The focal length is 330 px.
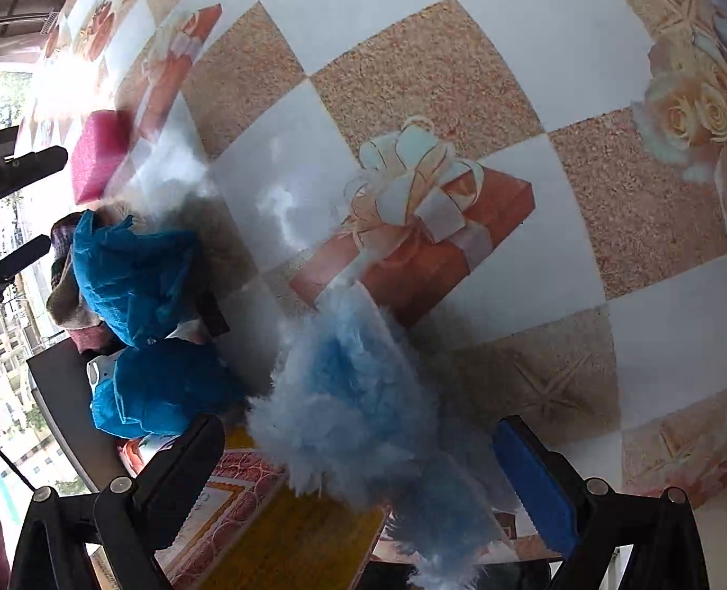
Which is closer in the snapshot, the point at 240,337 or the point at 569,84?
the point at 569,84

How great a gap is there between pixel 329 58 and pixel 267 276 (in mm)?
101

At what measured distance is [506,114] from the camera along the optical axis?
0.089 meters

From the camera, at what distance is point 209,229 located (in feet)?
0.502

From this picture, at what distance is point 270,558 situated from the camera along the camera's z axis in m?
0.083

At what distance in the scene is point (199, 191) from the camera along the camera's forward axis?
5.84 inches

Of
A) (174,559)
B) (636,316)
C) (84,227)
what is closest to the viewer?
(174,559)

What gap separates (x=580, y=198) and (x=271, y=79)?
5.08 inches

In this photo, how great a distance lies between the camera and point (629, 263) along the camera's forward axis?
0.087 meters

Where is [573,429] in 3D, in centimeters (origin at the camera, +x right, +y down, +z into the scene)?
(9.3, 5.6, 11.2)

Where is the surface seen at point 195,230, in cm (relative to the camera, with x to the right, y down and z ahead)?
(-9.0, -3.6, 15.7)

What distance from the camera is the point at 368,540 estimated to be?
12.5 centimetres

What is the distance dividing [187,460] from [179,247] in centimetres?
10.9

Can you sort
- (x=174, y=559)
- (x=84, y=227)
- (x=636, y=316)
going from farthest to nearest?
(x=84, y=227), (x=636, y=316), (x=174, y=559)

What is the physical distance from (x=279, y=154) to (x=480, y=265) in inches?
3.60

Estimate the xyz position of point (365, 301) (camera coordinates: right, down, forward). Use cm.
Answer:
(0.1, 0.2, 10.8)

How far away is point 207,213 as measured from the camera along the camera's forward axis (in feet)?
0.493

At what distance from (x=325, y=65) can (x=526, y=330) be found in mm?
128

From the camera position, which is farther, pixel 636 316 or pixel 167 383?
pixel 167 383

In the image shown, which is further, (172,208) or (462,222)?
(172,208)

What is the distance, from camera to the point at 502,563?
0.146 metres

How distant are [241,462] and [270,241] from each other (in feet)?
0.320

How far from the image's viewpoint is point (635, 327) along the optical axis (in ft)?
0.299
